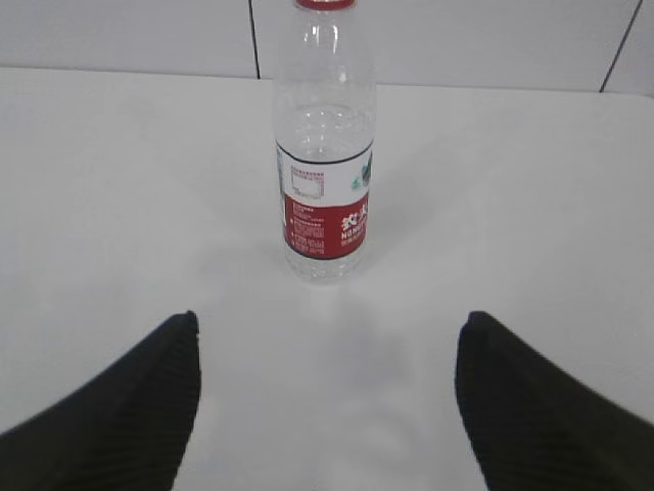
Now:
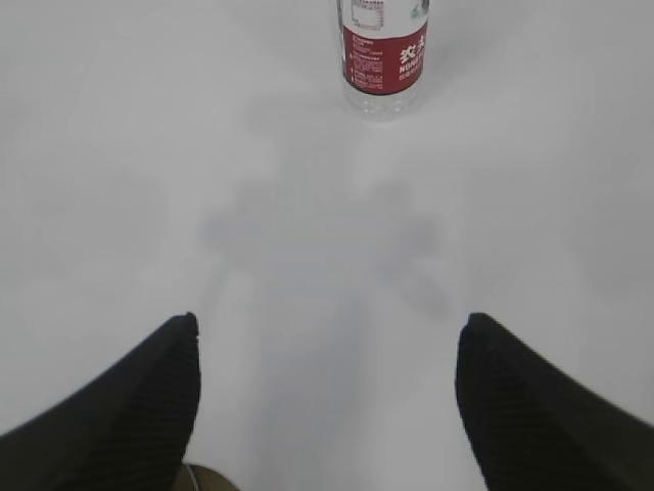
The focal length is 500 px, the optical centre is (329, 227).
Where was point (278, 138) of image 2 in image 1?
[212, 301]
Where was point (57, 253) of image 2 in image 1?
out of view
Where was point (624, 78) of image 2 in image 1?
[563, 250]
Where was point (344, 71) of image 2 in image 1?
[285, 235]
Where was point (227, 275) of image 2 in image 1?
hidden
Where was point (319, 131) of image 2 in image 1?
[257, 294]
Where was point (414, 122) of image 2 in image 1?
[358, 287]
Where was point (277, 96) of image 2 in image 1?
[215, 256]
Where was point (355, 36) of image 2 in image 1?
[295, 203]
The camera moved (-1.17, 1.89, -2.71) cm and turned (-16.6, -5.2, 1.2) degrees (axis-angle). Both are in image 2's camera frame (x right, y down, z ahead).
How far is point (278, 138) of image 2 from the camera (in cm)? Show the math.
In image 1: (212, 301)
Lens distortion: small
Without the rotation = (212, 301) rotated by (16.6, 5.2, -1.2) degrees = (259, 157)
Disparity in x = 259 - 278 = -19 px
Pixels from centre = 259 - 329 = -70 px
Depth = (focal length × move right - pixels from centre × move ahead) / disparity = (500 × (-1.17) - (-70) × (-2.71)) / (-19) = (-585 - 189.7) / (-19) = -774.7 / (-19) = 40.8 cm
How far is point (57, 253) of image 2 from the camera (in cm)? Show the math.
In image 1: out of view, so can't triangulate
Depth by eye ≈ 38.8 cm
